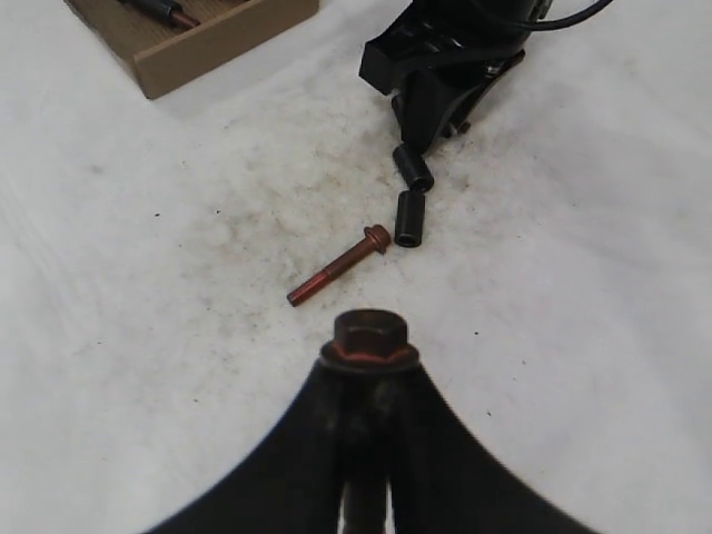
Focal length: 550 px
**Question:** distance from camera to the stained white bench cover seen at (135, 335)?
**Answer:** ~31.7 centimeters.

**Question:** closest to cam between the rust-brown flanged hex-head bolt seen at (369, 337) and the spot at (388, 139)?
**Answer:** The rust-brown flanged hex-head bolt seen at (369, 337).

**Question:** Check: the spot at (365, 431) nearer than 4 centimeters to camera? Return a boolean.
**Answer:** False

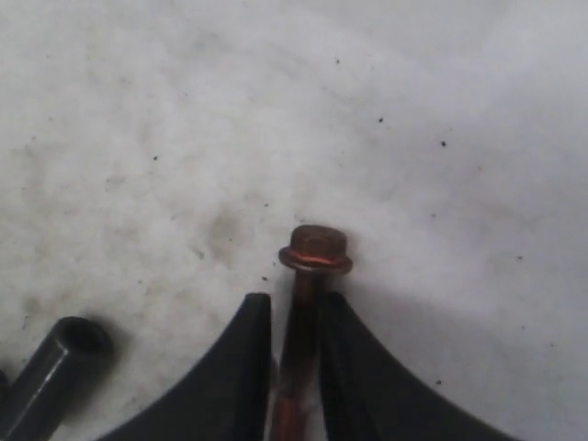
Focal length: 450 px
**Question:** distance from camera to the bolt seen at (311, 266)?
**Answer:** ~11.8 centimeters.

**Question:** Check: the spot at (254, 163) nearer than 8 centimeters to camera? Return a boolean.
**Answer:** False

